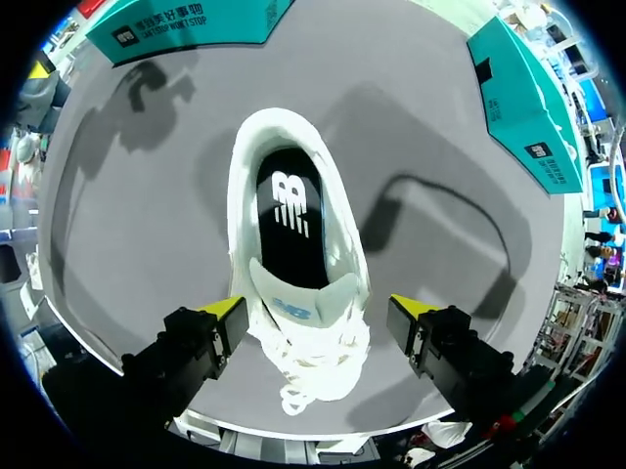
Input: Need depth of the spot at (447, 106) from the camera.
(A) 52 centimeters
(B) 247 centimeters
(C) 24 centimeters
(D) 113 centimeters
Output: (C) 24 centimeters
Input: From this vantage point, how far off is the spot at (228, 157)?
(A) 21 centimeters
(B) 86 centimeters
(C) 33 centimeters
(D) 53 centimeters
Output: (A) 21 centimeters
Input: I'd like the distance from the camera to the spot at (479, 179).
(A) 25 centimeters
(B) 44 centimeters
Output: (A) 25 centimeters
Input: Is the spot at (281, 62) nearer than 45 centimeters to the camera or not?
(A) Yes
(B) No
Output: (A) Yes
Input: quick q: the spot at (218, 236) under 12 centimeters from the cam?
(A) Yes
(B) No
Output: (B) No
